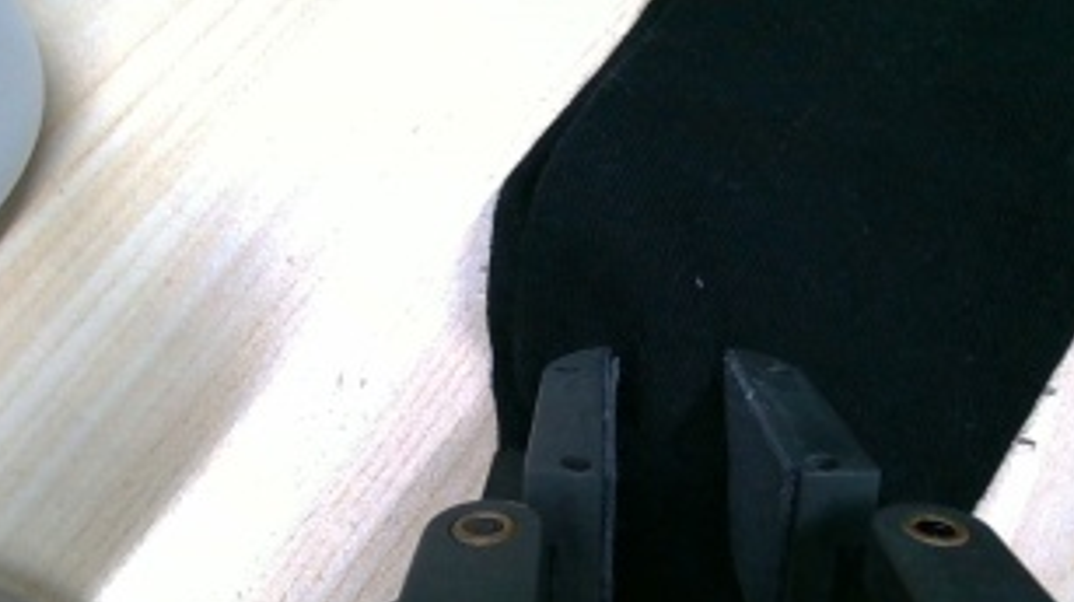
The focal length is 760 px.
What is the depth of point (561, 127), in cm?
12.2
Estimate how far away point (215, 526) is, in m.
0.11
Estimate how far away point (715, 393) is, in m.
0.11
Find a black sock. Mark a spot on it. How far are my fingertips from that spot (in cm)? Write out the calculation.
Where the fingertips would meet: at (683, 430), depth: about 11.2 cm
Black sock: at (834, 187), depth: about 11.9 cm
Forward = object depth - fingertip depth = 11.9 - 11.2 = 0.7 cm
Right of the fingertips: about 2.5 cm
Down from the fingertips: about -3.8 cm
Total distance = sqrt(forward^2 + right^2 + down^2) = sqrt(0.7^2 + 2.5^2 + (-3.8)^2) = 4.6 cm
